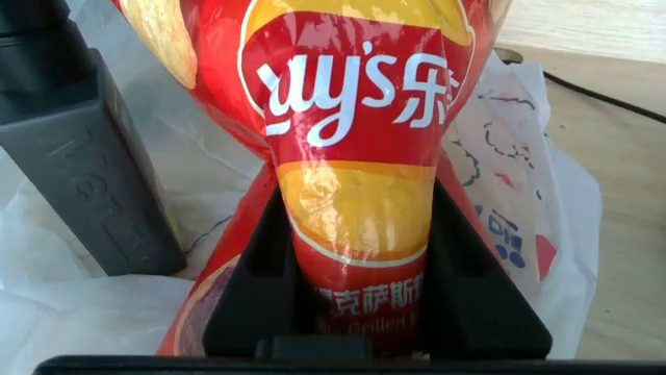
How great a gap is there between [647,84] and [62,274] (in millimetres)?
490

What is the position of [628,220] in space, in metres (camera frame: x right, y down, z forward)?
(0.180, 0.021, 0.205)

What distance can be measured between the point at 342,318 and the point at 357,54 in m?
0.057

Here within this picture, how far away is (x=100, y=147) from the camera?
128mm

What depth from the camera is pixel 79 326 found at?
0.150m

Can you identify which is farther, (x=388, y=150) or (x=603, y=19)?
(x=603, y=19)

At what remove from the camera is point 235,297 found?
7.1cm

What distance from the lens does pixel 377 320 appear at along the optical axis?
7.8 centimetres

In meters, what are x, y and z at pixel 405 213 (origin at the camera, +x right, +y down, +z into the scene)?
(0.016, 0.006, 0.072)

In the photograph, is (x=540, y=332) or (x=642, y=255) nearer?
(x=540, y=332)

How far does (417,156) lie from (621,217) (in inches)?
8.34

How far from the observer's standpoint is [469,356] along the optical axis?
0.063 metres

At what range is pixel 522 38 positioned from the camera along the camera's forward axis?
1.323 ft

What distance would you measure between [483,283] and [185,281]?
6.03 inches

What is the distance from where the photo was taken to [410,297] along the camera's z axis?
0.079 metres

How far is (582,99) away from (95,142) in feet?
1.212

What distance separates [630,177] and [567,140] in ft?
0.160

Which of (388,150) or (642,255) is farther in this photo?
(642,255)

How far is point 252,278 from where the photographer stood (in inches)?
2.94

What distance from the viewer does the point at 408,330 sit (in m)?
0.081

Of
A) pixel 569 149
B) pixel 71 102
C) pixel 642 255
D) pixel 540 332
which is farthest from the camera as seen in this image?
pixel 569 149

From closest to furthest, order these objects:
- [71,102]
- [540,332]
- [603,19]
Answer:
1. [540,332]
2. [71,102]
3. [603,19]

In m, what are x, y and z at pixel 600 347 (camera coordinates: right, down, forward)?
(0.125, 0.075, 0.155)
